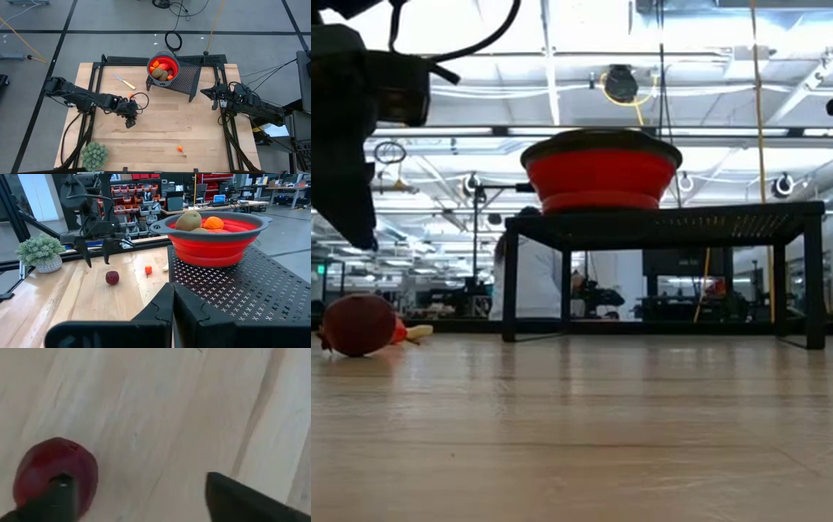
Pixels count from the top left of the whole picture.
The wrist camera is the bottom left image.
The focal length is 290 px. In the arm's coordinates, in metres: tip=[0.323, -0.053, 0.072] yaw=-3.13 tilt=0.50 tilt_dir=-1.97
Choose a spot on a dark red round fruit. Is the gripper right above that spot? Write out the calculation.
Dark red round fruit: pixel (60, 467)
Spot straight below the gripper: (105, 474)
Offset right in the picture ≈ -0.029 m
Offset up in the picture ≈ 0.005 m
Picture right, in the arm's axes = (cos(yaw), sin(yaw)) = (cos(-3.13), sin(-3.13)) = (-1.000, -0.012)
Picture up, in the arm's axes = (-sin(yaw), cos(yaw)) = (0.012, -1.000)
Move = offset right * picture right + offset up * picture up = -0.029 * (-1.000, -0.012) + 0.005 * (0.012, -1.000) = (0.029, -0.005) m
Target = tip + move = (0.323, -0.053) + (0.029, -0.005) = (0.352, -0.058) m
Length of the move = sqrt(0.029^2 + (-0.005)^2) = 0.029 m
Lined up (within 0.02 m)? 0.029 >= 0.02, so no
